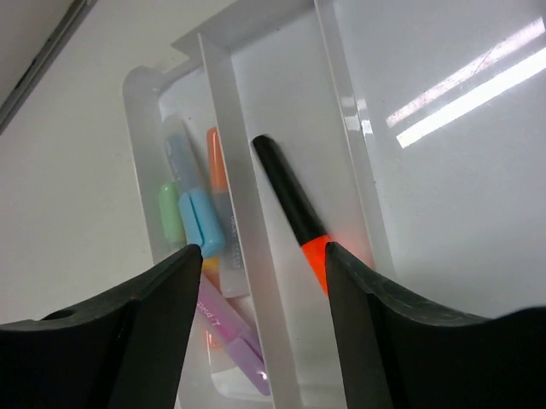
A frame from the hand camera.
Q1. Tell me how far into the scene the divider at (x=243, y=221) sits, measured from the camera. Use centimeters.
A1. around 21.5 centimeters

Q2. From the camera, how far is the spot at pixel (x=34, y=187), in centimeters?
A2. around 39.6 centimeters

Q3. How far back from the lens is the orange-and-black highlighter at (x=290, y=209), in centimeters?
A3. around 21.1 centimeters

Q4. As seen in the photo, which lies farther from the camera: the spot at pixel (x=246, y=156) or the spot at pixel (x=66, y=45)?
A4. the spot at pixel (x=66, y=45)

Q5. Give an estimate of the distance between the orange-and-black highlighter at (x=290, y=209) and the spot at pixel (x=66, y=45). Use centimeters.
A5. around 32.4 centimeters

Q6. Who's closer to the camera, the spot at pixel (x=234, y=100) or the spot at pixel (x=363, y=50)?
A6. the spot at pixel (x=363, y=50)

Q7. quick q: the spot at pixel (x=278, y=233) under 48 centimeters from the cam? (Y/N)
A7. Y

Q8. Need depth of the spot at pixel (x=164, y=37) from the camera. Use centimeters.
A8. around 28.4 centimeters

